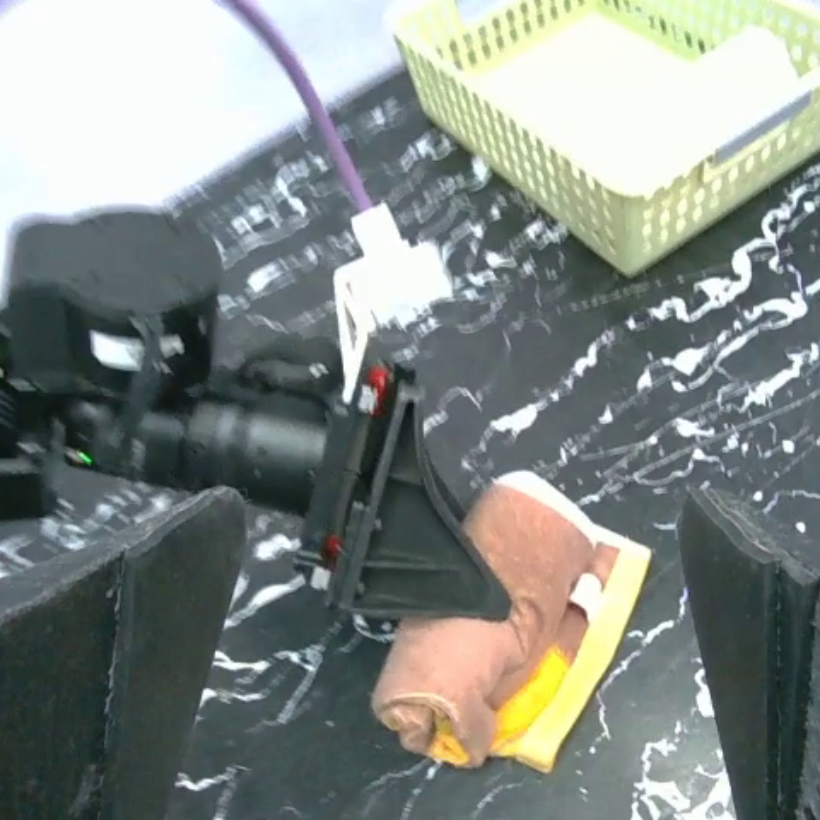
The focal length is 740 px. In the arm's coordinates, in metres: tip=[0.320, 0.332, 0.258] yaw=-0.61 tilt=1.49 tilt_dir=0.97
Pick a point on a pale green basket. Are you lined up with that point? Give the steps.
Pale green basket: pixel (634, 217)
Where the gripper would land, going straight down: (554, 742)
Offset right in the picture: about 0.070 m
Offset up in the picture: about 0.283 m
Picture right, in the arm's axes = (cos(yaw), sin(yaw)) = (cos(-0.61), sin(-0.61)) = (0.820, -0.573)
Picture up, in the arm's axes = (-sin(yaw), cos(yaw)) = (0.573, 0.820)
Move = offset right * picture right + offset up * picture up = 0.070 * (0.820, -0.573) + 0.283 * (0.573, 0.820) = (0.220, 0.192) m
Goal = tip + move = (0.320, 0.332) + (0.220, 0.192) = (0.540, 0.524) m
Distance to move = sqrt(0.220^2 + 0.192^2) = 0.292 m
Lined up (within 0.02 m)? 0.292 >= 0.02, so no
